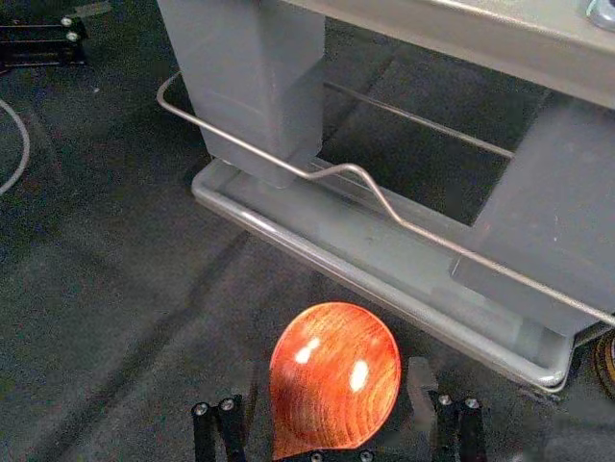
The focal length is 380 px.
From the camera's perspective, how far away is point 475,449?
0.122 metres

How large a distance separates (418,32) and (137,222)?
0.212 m

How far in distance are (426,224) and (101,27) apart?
0.360 m

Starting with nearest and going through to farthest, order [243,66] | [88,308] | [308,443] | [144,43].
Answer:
[243,66]
[308,443]
[88,308]
[144,43]

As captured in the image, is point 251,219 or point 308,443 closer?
point 308,443

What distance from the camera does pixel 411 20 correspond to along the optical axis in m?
0.090

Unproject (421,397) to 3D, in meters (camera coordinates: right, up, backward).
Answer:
(0.042, -0.061, -0.139)

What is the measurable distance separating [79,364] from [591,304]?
24.3cm

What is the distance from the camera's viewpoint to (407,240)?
226 mm

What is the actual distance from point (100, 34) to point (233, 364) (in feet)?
1.121

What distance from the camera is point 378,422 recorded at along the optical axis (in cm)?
17.1

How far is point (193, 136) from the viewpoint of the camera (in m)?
0.287

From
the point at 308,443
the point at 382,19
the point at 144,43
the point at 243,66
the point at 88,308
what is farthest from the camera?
the point at 144,43

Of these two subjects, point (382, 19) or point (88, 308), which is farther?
point (88, 308)

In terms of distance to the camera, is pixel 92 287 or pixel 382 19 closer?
pixel 382 19

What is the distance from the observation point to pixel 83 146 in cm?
28.2

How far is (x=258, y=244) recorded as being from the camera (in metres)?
0.236

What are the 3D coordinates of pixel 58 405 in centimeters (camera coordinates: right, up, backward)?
(-13.0, -9.1, -19.5)

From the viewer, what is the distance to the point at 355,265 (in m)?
0.219

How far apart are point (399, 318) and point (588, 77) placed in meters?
0.156

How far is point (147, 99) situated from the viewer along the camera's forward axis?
31.0 cm

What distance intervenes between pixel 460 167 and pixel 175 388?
231 millimetres

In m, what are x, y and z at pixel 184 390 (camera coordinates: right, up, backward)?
(-0.064, -0.083, -0.198)
